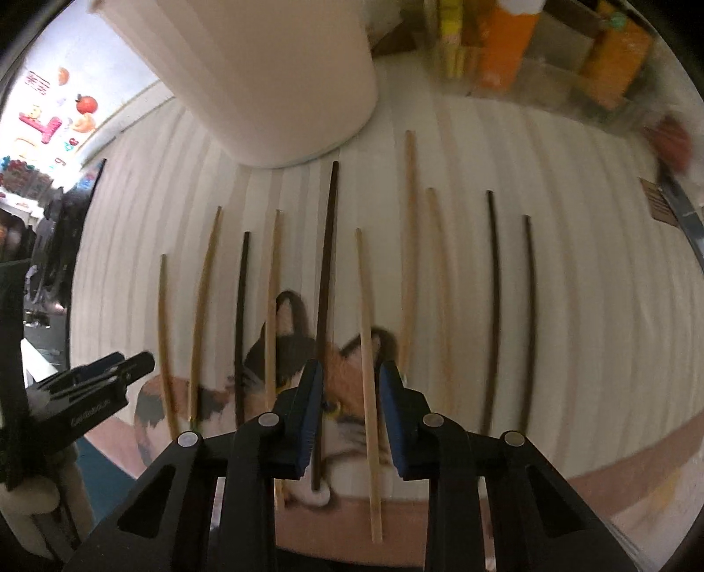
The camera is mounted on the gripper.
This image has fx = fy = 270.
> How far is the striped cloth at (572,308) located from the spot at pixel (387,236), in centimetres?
About 12.0 cm.
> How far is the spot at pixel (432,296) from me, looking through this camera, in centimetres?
About 13.7 cm.
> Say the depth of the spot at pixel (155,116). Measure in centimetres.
About 21.3 cm.
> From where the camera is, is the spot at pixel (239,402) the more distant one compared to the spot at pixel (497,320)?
Yes.
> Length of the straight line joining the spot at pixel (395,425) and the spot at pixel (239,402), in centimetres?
About 12.3 cm.
